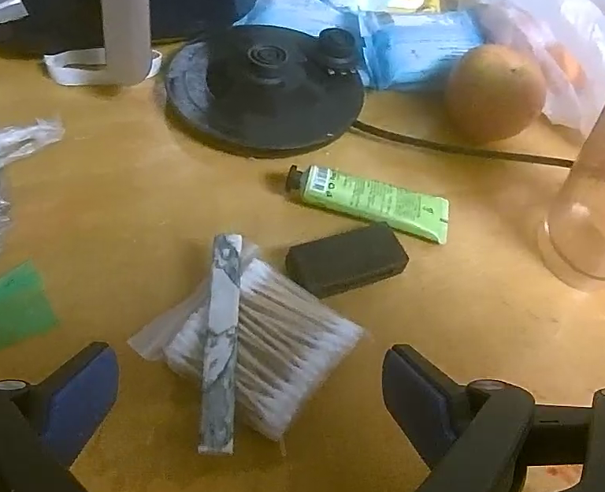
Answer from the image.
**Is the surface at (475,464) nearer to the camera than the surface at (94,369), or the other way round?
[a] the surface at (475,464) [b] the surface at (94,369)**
a

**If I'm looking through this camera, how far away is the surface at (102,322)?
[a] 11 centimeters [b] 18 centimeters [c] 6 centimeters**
b

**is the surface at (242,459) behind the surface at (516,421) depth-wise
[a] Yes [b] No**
a

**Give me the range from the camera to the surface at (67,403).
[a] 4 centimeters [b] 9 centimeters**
b

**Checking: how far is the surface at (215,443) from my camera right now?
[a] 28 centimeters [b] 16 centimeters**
b

